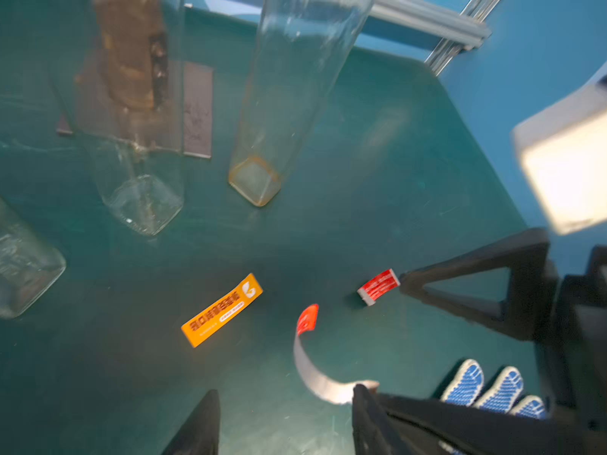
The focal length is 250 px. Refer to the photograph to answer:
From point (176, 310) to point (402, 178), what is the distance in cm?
35.9

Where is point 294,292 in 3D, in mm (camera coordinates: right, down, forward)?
(-11, 64, 258)

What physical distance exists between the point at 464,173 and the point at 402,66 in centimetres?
25.5

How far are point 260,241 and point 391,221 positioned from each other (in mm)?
192

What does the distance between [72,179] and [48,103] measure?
0.09 meters

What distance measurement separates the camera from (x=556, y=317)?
0.465ft

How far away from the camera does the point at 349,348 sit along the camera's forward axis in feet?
0.84

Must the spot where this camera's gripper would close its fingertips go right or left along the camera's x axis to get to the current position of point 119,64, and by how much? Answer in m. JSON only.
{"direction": "left", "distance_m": 0.073}

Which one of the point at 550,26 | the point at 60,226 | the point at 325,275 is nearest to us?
the point at 60,226

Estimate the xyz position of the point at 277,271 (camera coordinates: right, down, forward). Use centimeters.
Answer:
(-2.8, 4.4, 26.0)

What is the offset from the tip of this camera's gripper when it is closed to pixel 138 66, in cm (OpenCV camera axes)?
(-6.8, -12.5, 2.4)

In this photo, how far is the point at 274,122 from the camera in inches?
8.03

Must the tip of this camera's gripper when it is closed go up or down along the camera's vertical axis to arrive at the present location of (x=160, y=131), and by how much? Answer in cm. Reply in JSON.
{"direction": "up", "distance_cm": 11.0}

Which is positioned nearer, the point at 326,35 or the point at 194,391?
the point at 326,35

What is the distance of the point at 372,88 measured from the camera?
0.49 metres

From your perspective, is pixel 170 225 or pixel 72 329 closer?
pixel 72 329

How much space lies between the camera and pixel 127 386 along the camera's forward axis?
0.17 metres

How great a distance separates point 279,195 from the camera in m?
0.30

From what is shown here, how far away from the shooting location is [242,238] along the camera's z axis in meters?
0.26

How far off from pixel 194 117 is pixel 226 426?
0.969 ft

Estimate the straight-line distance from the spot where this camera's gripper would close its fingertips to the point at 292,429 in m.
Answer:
0.15

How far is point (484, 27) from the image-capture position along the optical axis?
0.56m

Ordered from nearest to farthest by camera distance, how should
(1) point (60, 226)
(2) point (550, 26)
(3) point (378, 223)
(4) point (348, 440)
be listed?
1. (1) point (60, 226)
2. (4) point (348, 440)
3. (3) point (378, 223)
4. (2) point (550, 26)

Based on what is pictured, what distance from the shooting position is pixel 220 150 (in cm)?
29.6

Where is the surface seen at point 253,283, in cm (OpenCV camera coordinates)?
(-4.9, 5.2, 24.3)

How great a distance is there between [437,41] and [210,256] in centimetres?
65.3
